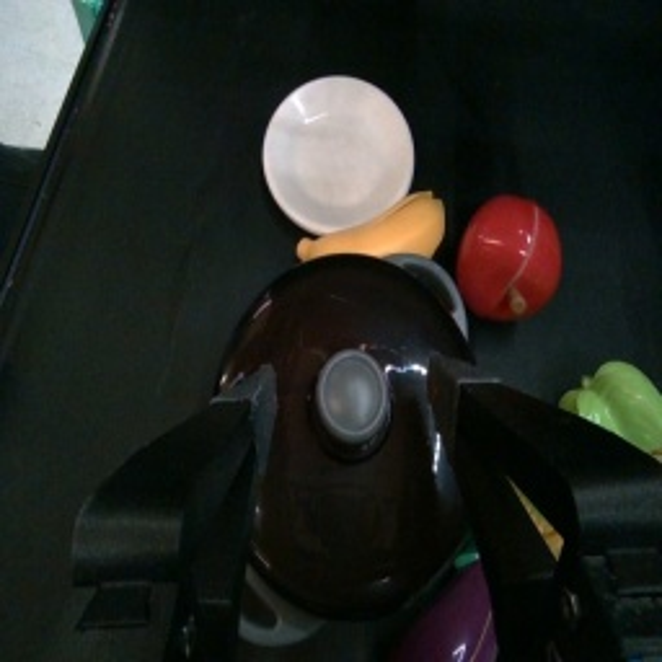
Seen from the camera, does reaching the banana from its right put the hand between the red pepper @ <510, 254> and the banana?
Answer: yes
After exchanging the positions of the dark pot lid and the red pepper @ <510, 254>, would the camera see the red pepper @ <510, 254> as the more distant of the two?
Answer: no
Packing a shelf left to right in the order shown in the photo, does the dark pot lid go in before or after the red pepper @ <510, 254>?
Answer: before
